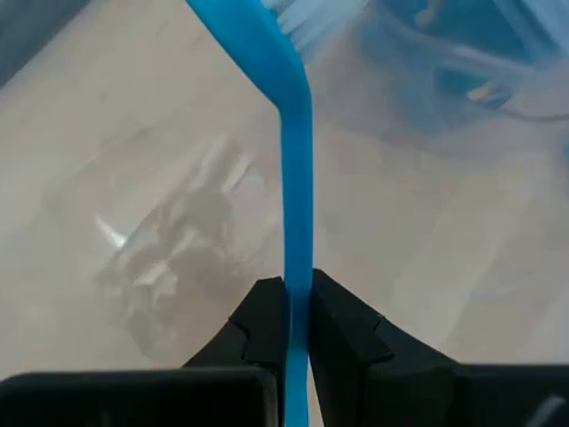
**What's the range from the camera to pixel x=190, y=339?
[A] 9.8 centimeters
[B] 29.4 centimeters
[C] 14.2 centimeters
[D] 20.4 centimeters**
[D]

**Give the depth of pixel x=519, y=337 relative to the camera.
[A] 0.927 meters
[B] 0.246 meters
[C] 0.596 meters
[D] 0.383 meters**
[B]

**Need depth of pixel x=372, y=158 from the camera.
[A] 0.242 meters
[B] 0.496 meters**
[A]

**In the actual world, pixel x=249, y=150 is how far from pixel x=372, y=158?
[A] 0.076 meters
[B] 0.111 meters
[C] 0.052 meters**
[A]

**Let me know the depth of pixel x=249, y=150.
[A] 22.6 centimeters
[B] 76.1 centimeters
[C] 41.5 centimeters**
[A]

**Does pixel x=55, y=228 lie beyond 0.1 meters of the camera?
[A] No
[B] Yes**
[B]

